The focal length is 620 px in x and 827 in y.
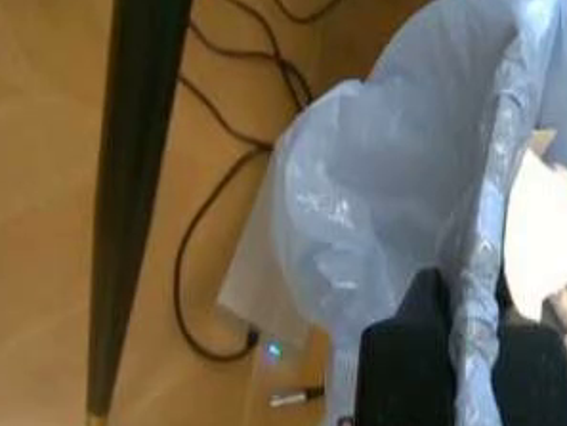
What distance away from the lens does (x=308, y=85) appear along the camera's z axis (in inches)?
45.80

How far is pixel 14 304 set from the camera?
90.9 centimetres

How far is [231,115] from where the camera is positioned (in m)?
1.11

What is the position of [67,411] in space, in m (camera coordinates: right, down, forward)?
(-0.276, 0.197, 0.858)

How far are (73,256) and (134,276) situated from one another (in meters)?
0.40

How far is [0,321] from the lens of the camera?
0.90 meters

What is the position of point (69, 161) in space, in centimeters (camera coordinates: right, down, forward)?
(-31.1, -5.3, 101.6)

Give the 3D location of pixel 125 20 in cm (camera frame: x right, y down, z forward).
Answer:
(-9.3, -8.7, 41.8)

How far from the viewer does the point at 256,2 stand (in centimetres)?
122.6

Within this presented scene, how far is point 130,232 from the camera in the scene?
1.791ft

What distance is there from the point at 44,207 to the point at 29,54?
0.21 m

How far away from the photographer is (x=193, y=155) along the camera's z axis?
1.06 meters

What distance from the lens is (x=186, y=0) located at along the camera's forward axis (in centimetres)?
41.0

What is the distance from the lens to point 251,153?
1.08 metres

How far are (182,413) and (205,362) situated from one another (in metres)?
0.07
